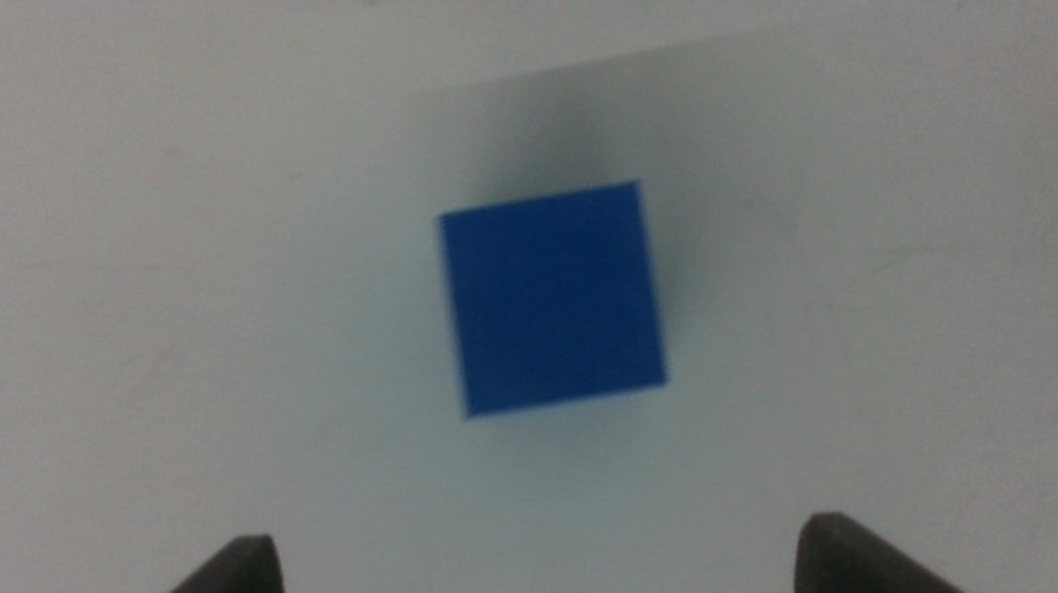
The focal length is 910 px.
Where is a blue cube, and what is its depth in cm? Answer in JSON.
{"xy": [546, 254], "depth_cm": 20.2}
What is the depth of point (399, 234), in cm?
25.7
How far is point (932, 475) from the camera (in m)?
0.253
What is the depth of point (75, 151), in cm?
25.9
